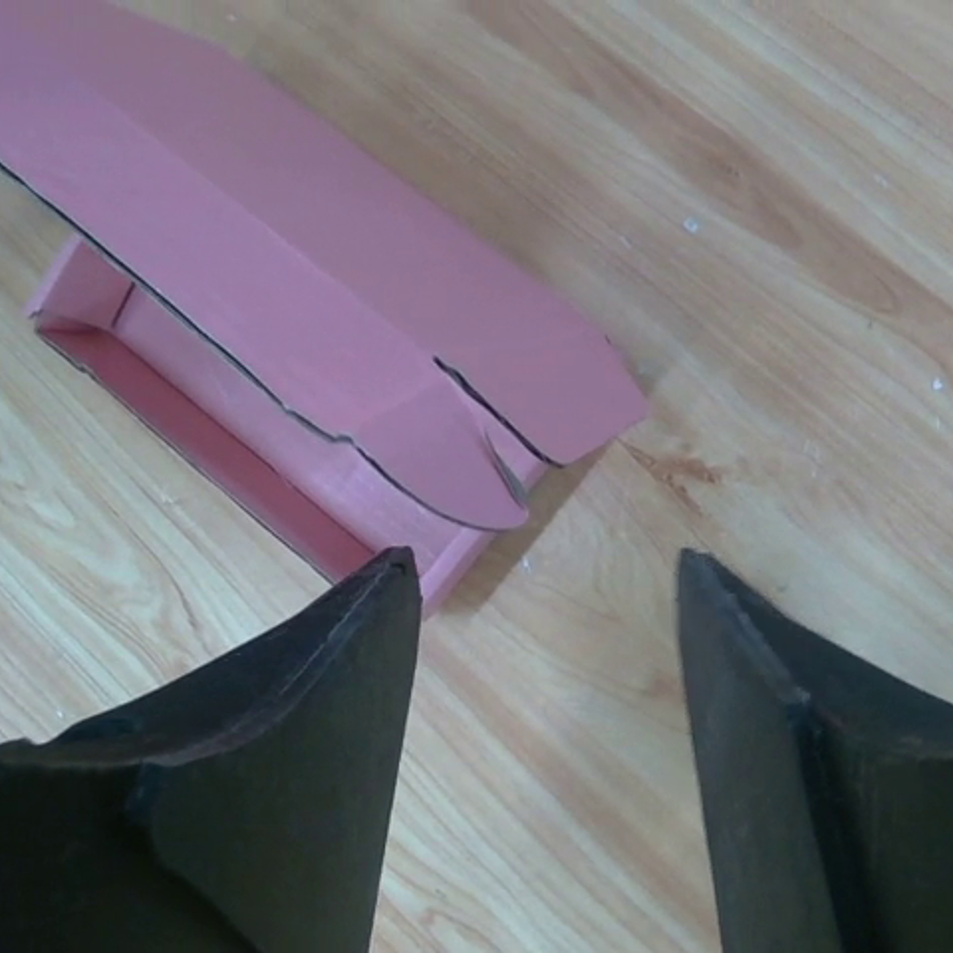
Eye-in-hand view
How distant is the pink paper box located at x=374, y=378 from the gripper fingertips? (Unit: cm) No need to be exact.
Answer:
6
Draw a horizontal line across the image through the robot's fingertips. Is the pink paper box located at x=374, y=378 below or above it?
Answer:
above
